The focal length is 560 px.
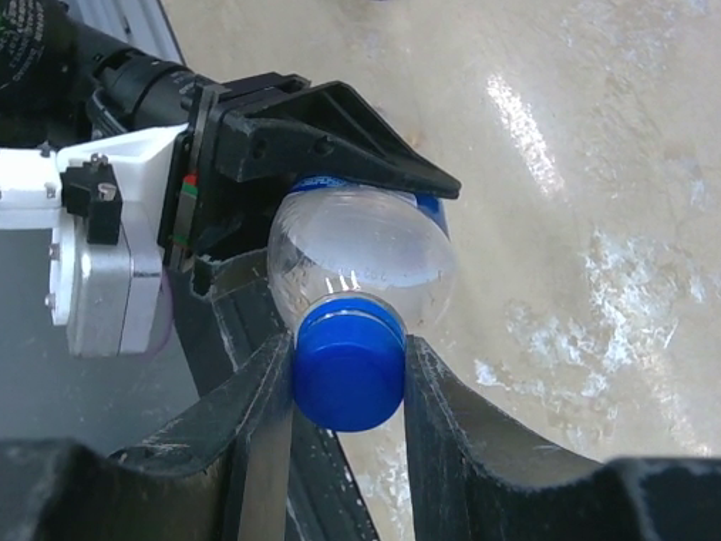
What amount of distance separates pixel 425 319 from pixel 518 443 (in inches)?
5.28

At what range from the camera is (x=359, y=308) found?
14.7 cm

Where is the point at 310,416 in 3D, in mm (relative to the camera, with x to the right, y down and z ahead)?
(-8, 23, 90)

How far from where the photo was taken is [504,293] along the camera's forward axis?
1.501 ft

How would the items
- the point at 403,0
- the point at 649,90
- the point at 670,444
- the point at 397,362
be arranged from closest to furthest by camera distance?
1. the point at 397,362
2. the point at 670,444
3. the point at 649,90
4. the point at 403,0

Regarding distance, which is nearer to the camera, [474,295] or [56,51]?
[56,51]

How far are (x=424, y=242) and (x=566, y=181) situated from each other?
0.286 meters

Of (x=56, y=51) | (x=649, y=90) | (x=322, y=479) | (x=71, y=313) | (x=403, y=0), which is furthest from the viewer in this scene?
(x=403, y=0)

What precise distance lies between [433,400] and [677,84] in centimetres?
44.3

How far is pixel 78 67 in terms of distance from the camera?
23.5cm

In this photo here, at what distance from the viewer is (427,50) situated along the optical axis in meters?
0.502

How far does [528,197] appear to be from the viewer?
0.460 m

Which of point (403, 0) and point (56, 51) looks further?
point (403, 0)

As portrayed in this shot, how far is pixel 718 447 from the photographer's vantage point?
39.8 centimetres

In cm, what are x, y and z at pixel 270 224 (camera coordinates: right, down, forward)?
(-4.0, -2.1, 25.2)

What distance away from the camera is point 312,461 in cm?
6.9

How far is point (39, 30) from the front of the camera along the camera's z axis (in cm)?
20.4

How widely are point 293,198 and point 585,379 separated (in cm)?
31.0

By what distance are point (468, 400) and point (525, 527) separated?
0.065 meters

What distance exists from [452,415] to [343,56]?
49.4 centimetres

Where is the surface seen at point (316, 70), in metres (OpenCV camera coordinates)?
(-0.042, -0.190, 0.535)

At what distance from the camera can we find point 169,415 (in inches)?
21.15

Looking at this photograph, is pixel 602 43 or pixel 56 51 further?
pixel 602 43
